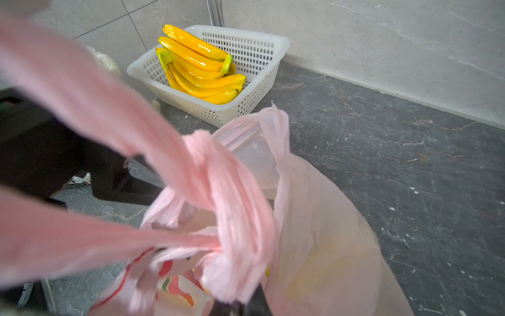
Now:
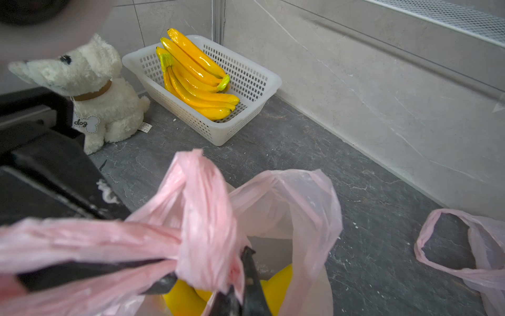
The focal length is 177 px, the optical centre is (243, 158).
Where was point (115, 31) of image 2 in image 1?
[118, 46]
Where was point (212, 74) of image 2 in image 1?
[215, 59]
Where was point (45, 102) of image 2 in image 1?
moved
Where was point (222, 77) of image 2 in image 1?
[224, 59]
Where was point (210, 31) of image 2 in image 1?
[208, 18]
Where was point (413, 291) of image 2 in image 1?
out of view
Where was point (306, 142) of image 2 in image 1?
[332, 105]
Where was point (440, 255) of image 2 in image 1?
out of view
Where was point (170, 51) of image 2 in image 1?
[169, 48]
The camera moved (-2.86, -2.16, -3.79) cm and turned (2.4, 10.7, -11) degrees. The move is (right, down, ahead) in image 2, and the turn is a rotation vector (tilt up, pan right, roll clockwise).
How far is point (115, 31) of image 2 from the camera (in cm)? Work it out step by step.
Match in image 1: (118, 46)
Lens distortion: small, but non-square pixels can throw off triangulation
Depth by eye ~ 46.3 cm
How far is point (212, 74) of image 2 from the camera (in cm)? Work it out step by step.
Match in image 1: (215, 59)
Lens distortion: small, but non-square pixels can throw off triangulation
Depth by eye ~ 50.9 cm
